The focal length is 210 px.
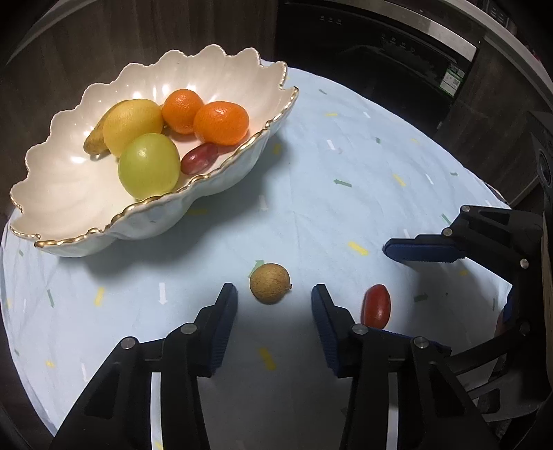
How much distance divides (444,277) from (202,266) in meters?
0.189

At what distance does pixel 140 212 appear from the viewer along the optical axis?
0.071 meters

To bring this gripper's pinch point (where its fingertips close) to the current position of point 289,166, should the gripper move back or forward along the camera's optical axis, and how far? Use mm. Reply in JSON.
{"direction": "forward", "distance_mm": 42}

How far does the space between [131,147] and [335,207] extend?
15.3cm

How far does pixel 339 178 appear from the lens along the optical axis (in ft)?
0.559

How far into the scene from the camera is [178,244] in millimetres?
134

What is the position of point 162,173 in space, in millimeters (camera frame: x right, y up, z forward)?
(-72, 40, 120)

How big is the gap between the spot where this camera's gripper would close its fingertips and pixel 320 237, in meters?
0.048

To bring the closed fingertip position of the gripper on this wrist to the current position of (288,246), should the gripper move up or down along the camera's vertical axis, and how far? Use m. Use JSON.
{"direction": "up", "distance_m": 0.028}

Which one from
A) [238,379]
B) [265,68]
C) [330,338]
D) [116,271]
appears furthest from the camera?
[265,68]

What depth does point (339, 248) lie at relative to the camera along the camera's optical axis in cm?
14.1

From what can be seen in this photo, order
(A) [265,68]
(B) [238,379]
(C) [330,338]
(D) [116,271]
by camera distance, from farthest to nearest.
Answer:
(A) [265,68]
(D) [116,271]
(B) [238,379]
(C) [330,338]

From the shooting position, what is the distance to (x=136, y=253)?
0.417ft

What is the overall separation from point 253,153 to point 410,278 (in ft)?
0.451

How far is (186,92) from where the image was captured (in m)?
0.145

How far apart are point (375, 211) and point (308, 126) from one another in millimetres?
115

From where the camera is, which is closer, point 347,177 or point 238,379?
point 238,379

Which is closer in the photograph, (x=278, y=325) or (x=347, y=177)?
(x=278, y=325)

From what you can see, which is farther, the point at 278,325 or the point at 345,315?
the point at 278,325

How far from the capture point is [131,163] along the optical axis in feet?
0.353

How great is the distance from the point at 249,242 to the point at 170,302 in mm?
64

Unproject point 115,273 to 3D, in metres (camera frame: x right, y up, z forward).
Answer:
(-0.112, -0.027, 0.118)

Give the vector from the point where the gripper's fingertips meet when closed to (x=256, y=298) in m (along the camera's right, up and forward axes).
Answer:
(-0.010, -0.003, -0.008)

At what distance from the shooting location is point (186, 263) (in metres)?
0.129

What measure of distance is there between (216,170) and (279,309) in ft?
0.276

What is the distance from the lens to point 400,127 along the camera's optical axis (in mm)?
218

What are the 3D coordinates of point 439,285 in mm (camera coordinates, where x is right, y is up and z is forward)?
(134, -40, 130)
